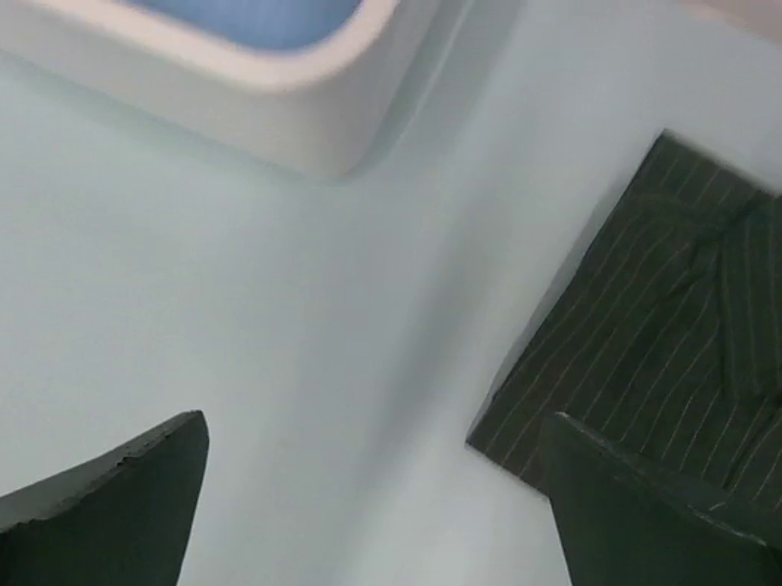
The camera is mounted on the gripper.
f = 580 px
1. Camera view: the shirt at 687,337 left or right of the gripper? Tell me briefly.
The shirt at 687,337? right.
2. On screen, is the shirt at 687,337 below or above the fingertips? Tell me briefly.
In the photo, the shirt at 687,337 is above the fingertips.
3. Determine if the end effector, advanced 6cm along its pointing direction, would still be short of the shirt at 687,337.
yes
